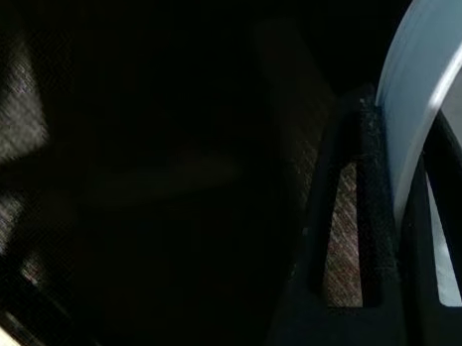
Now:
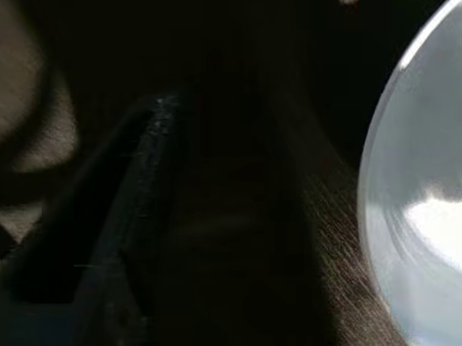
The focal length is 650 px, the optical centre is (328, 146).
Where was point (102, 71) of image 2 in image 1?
out of view
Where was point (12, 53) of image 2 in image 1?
out of view
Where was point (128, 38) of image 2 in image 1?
out of view
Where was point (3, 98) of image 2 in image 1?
out of view
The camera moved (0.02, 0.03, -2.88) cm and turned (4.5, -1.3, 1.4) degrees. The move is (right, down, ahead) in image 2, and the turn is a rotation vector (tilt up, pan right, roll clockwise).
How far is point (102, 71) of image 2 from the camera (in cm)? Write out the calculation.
In image 1: out of view, so can't triangulate
Depth ≈ 17.4 cm
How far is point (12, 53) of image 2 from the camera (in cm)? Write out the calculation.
In image 1: out of view, so can't triangulate
Depth ≈ 17.0 cm
